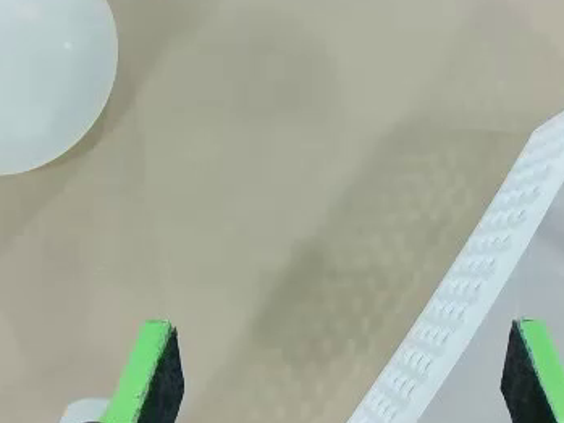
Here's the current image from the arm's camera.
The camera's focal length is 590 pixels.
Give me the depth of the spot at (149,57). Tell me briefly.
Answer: The range from the camera to the spot at (149,57) is 10.4 inches.
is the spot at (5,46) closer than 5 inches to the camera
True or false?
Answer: False.
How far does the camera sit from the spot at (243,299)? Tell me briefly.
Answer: The estimated depth of the spot at (243,299) from the camera is 10.3 inches.
